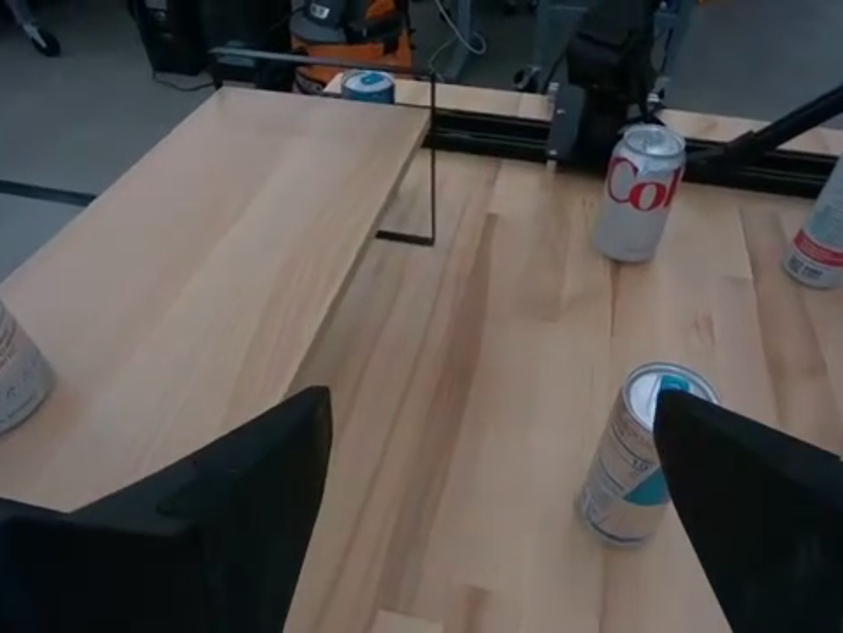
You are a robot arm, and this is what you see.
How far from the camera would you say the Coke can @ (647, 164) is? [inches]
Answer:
Its depth is about 19.5 inches.
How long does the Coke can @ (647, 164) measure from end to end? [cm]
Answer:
I'd put the Coke can @ (647, 164) at 13.0 centimetres.
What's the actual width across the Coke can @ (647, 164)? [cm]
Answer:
My estimate is 6.0 centimetres.
